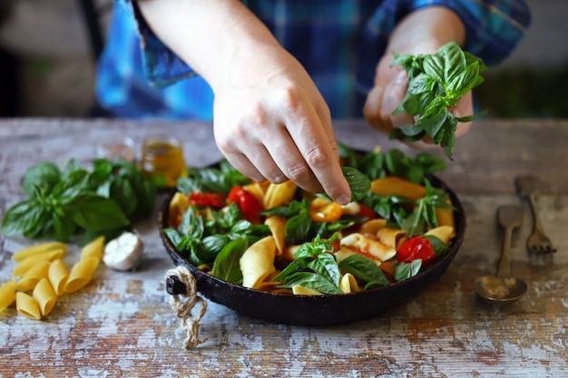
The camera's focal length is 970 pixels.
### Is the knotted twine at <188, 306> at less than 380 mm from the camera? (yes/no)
No

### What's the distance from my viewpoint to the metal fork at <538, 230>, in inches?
40.2

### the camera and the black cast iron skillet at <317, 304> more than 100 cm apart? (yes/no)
No

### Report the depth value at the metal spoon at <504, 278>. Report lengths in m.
0.938

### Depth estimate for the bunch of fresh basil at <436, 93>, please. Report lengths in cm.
88.7

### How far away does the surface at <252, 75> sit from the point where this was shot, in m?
0.846

